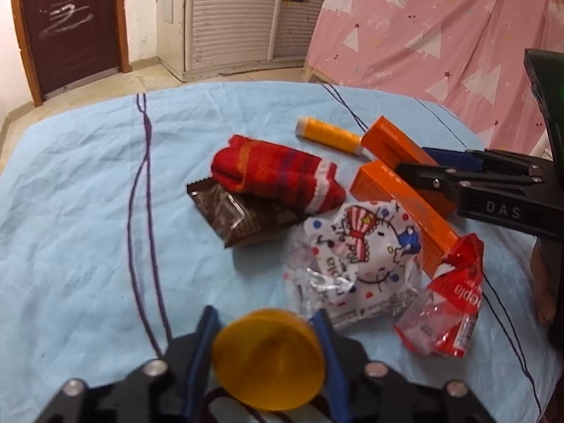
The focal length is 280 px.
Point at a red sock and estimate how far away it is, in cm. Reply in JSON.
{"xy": [279, 177], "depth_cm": 13.9}
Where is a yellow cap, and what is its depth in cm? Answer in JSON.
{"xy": [269, 358], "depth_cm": 9.6}
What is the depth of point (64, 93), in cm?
163.8
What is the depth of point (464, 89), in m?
0.944
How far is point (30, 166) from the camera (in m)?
0.160
